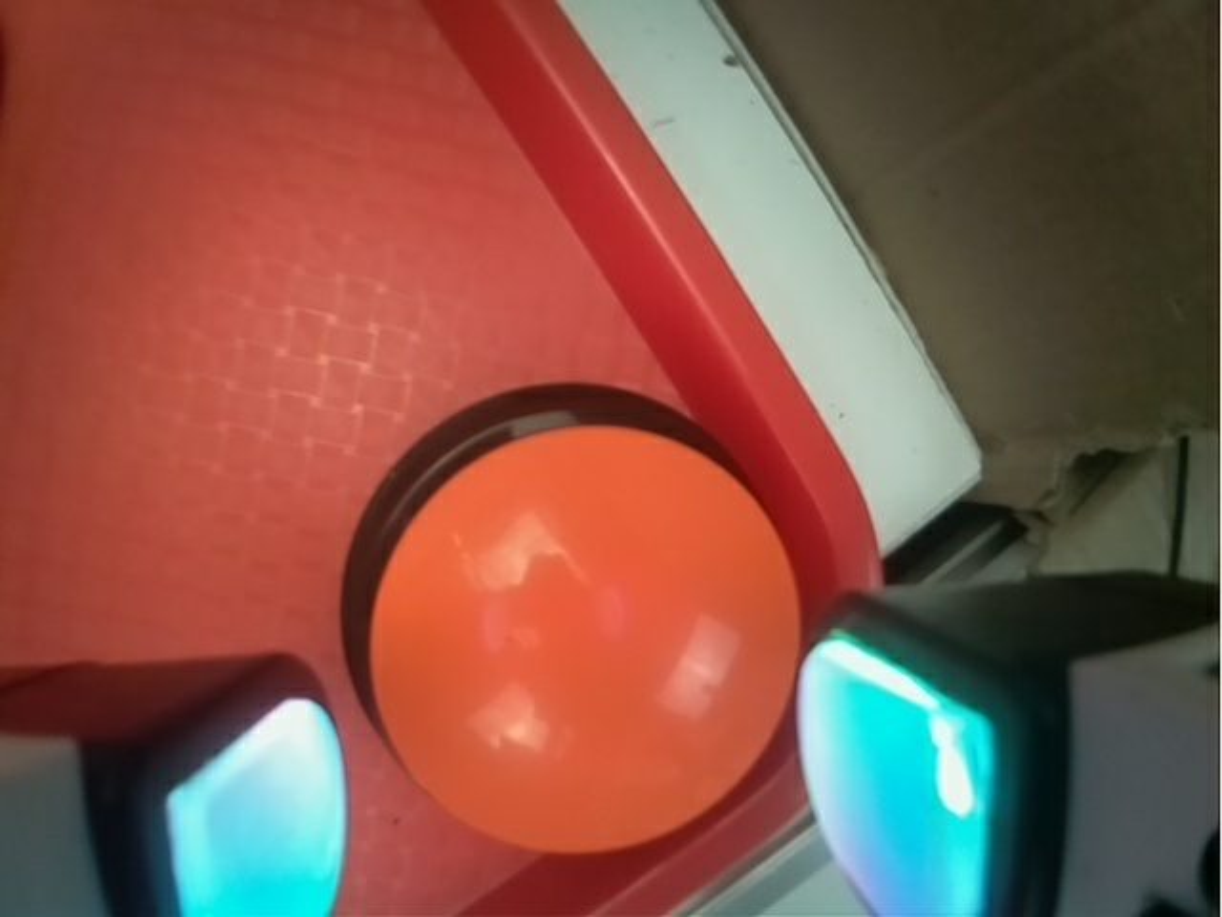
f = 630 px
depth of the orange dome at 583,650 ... 0.098 m.
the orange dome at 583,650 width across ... 0.070 m.
